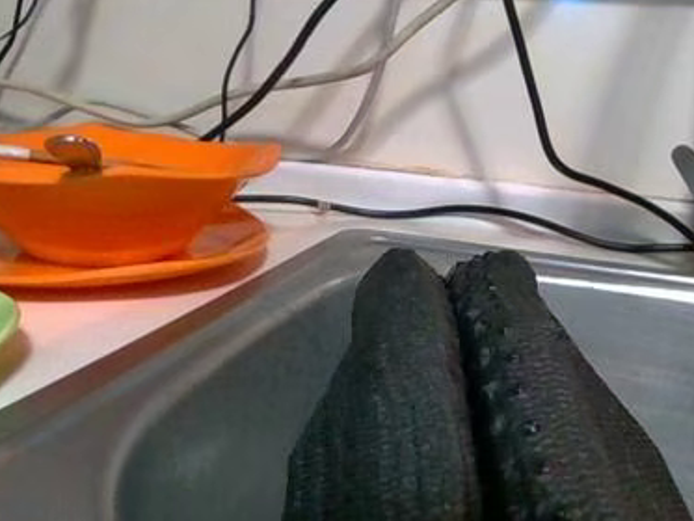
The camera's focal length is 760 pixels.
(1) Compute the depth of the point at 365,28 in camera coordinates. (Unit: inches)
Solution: roughly 23.1 inches
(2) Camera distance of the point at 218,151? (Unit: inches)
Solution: roughly 19.7 inches
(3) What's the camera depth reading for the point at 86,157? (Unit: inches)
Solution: roughly 13.7 inches
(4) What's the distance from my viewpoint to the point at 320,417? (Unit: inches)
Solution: roughly 2.7 inches
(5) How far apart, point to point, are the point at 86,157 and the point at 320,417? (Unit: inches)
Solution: roughly 12.1 inches
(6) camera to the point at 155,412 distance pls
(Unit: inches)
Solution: roughly 10.9 inches
